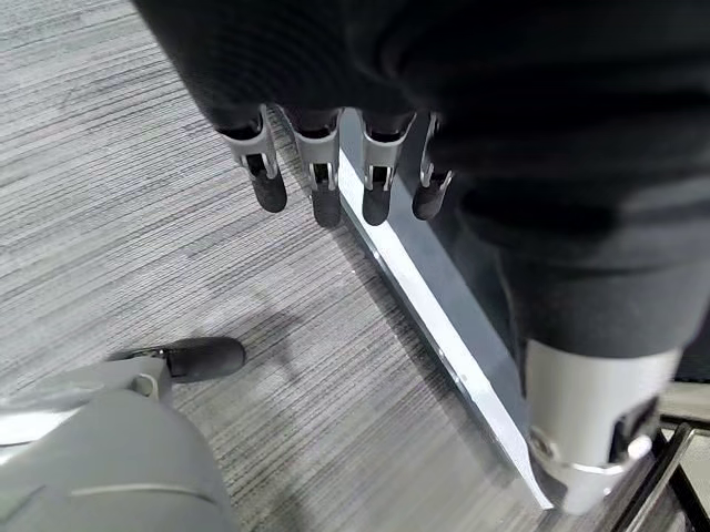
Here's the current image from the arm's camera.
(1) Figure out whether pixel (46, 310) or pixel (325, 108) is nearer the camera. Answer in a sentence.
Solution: I'd say pixel (325, 108).
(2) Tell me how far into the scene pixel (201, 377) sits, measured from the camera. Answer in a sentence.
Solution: The depth is 50 centimetres.
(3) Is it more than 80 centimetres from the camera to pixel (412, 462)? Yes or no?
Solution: No
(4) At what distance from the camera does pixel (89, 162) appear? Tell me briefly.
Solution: Estimated at 53 centimetres.
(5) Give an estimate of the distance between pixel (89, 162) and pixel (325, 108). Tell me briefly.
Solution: Approximately 63 centimetres.
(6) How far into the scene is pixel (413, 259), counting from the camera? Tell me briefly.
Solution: Approximately 50 centimetres.
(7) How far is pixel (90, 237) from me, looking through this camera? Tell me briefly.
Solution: Approximately 52 centimetres.
